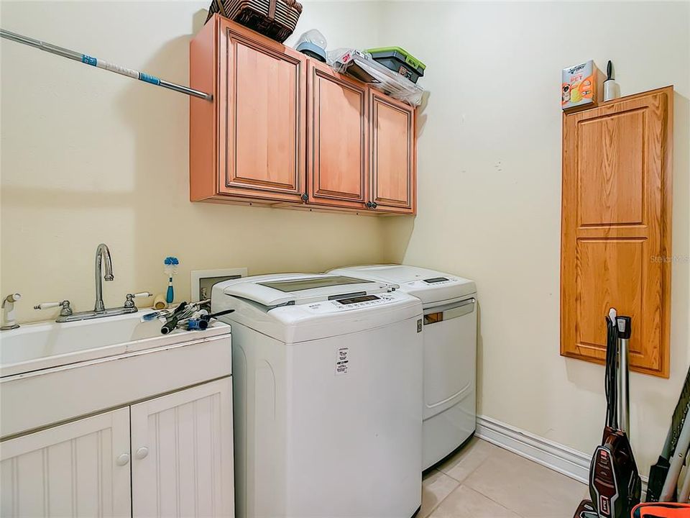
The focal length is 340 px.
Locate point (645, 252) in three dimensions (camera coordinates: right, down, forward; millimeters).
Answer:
(1283, -29, 1460)

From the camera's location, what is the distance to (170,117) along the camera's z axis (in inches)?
63.0

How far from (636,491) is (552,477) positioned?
436mm

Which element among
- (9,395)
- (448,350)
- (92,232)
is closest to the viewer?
(9,395)

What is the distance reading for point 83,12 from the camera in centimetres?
137

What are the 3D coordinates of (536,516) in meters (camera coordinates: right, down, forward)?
(0.83, 1.11, 1.48)

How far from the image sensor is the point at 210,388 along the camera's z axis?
47.4 inches

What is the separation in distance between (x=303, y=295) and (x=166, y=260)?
0.72 meters

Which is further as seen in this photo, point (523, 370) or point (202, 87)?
point (523, 370)

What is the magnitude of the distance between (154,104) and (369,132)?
1.13 meters

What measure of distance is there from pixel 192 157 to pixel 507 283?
5.90ft

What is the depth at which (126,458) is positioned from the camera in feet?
3.35

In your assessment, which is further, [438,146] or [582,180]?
[438,146]

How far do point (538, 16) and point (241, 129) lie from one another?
1.67m

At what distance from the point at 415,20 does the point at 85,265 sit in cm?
247

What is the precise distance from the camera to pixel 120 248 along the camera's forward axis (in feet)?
4.88

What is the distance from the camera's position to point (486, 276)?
6.71ft

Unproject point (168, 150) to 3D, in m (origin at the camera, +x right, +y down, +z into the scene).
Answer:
(-0.82, -0.51, 1.60)

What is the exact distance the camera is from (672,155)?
1.42 m

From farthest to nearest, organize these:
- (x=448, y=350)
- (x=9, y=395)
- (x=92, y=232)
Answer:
(x=448, y=350) > (x=92, y=232) > (x=9, y=395)

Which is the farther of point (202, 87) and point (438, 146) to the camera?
point (438, 146)

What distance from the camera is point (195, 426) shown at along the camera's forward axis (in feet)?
3.85

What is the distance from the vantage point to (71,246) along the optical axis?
137 centimetres
